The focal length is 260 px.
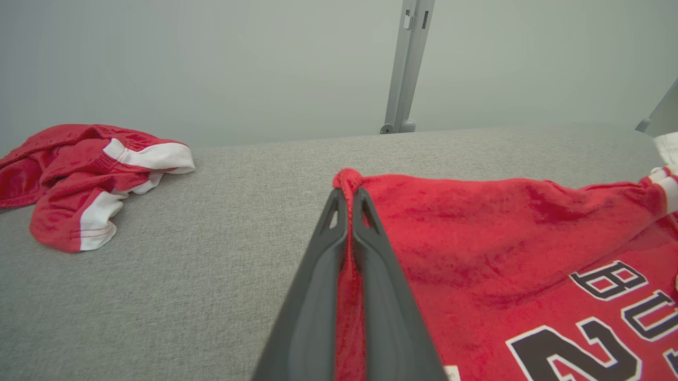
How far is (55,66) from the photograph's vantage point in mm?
457

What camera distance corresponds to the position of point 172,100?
54.5 cm

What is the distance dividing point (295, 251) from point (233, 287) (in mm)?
51

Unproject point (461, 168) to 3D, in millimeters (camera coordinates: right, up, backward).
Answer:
(148, 16, -307)

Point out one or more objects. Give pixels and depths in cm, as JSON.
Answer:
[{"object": "pale wall", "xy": [212, 63], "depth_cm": 52.0}]

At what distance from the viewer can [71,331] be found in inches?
6.09

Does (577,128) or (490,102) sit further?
(490,102)

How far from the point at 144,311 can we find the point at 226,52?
50.0cm

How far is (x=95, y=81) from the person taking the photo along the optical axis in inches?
19.26

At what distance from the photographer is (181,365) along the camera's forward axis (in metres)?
0.14

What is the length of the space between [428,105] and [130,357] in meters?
0.73

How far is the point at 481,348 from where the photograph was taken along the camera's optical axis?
0.518 ft

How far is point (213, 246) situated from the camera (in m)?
0.21

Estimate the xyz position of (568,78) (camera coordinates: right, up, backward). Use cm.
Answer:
(67.6, 30.6, -72.7)

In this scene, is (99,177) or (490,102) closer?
(99,177)

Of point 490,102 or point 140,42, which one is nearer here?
point 140,42

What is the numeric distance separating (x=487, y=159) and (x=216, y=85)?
0.53m

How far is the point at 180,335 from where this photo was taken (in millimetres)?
157
